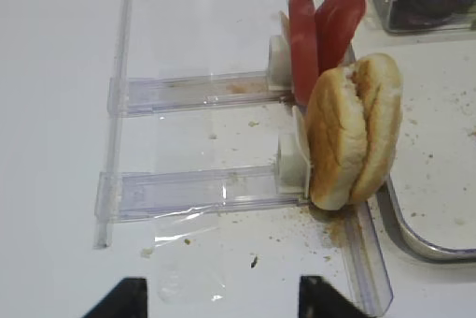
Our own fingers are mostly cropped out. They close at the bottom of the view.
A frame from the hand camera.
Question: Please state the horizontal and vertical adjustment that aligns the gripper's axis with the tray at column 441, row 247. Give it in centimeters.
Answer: 14.2 cm to the right, then 6.3 cm down.

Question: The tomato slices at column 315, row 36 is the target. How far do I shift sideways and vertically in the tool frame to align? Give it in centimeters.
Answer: 6.8 cm to the right, then 6.1 cm up.

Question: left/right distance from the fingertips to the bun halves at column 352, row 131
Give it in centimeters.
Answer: 7.3 cm to the right.

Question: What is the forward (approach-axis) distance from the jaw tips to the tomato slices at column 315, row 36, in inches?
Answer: 9.2 in.

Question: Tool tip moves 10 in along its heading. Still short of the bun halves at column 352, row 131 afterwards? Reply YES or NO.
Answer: NO.

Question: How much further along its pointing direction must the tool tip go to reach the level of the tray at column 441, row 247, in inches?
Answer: 6.3 in.

